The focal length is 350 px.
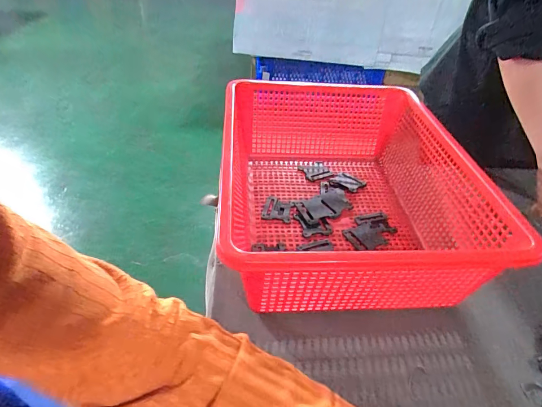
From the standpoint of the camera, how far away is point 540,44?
46.8cm

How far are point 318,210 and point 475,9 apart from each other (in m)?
0.439

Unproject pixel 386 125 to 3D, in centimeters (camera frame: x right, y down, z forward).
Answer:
(20.9, -14.1, 63.1)

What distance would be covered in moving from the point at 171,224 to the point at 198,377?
1444 millimetres

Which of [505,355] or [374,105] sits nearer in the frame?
[505,355]

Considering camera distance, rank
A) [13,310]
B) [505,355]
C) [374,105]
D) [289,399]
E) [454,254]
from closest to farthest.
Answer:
[13,310] < [289,399] < [454,254] < [505,355] < [374,105]

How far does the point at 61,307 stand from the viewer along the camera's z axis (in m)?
0.202

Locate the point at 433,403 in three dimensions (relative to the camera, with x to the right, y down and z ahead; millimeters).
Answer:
(155, 190, 332)

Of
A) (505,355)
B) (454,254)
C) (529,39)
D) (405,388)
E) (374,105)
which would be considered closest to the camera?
(454,254)

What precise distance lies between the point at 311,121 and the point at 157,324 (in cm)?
45.2

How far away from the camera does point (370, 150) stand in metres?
0.675

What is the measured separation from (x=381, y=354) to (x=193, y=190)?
1398 mm

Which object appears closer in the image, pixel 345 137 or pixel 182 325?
pixel 182 325

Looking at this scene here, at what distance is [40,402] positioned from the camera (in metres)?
0.451

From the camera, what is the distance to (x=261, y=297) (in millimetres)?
358

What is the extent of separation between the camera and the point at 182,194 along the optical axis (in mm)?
1714

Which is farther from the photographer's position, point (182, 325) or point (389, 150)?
point (389, 150)

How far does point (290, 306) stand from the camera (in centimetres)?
37.8

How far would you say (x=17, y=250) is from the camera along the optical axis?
0.194 meters

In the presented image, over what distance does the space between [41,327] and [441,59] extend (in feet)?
2.321

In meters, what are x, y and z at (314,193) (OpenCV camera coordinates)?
(0.069, -0.016, 0.556)

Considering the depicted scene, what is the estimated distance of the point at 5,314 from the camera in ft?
0.609

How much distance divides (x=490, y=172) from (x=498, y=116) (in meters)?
0.125
